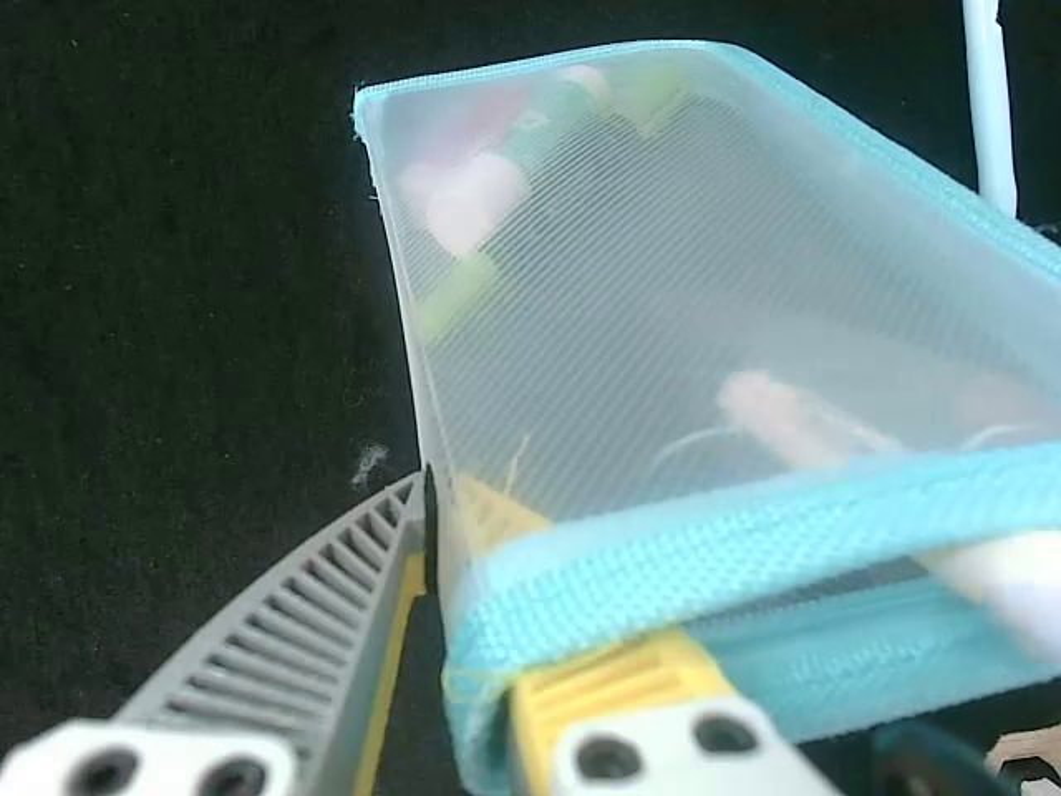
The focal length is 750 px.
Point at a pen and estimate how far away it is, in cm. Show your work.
Location: (992, 100)
Opposite edges: (970, 111), (1010, 107)
Apparent span = √((1010 - 970)² + (111 - 107)²) = 40 px
Physical span ≈ 1.5 cm
Depth = focal length · physical span / apparent span = 750 · 1.5 / 40 = 28.1 cm
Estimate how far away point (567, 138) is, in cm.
24.6
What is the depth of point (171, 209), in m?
0.258
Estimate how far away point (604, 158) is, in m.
0.241
